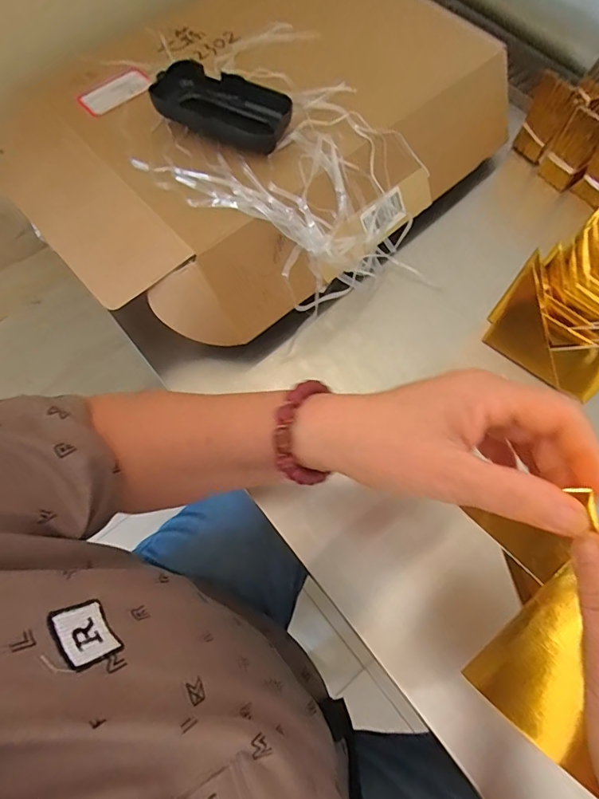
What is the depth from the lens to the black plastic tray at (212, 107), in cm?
37.8
